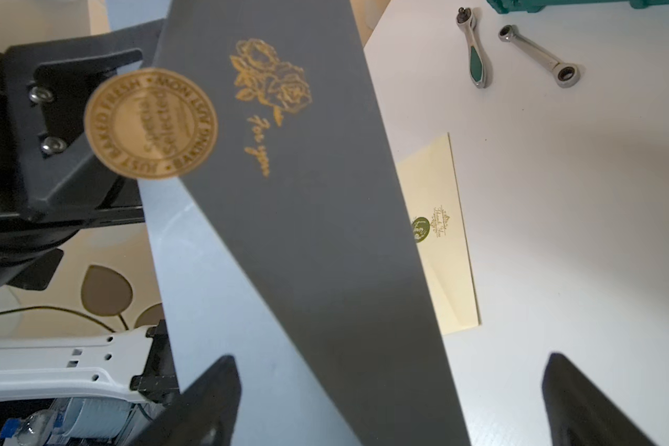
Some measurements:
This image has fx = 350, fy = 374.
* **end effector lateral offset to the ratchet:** right 4.4 in
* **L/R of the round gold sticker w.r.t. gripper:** left
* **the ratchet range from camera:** 17.8 in
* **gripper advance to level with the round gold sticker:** 1.1 in
